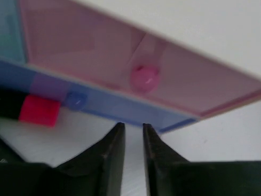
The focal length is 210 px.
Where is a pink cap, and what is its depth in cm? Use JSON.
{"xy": [23, 106], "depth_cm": 19.7}
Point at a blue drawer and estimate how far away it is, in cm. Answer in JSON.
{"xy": [102, 104], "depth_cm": 20.7}
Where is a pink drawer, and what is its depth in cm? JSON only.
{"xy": [127, 57], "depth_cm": 12.6}
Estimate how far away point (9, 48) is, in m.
0.13
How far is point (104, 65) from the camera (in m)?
0.14
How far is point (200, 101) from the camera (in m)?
0.17
